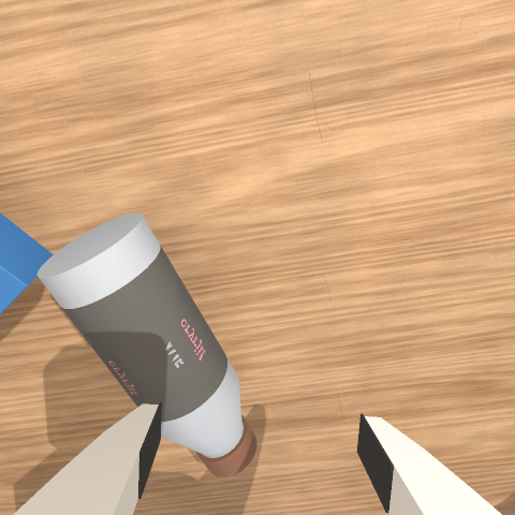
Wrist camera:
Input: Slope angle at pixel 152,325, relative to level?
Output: approx. 33°
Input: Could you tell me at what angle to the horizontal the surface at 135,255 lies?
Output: approx. 57°
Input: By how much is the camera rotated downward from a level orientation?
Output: approx. 64°
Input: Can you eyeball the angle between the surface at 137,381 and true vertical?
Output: approx. 77°
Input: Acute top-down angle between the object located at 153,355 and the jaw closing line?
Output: approx. 62°
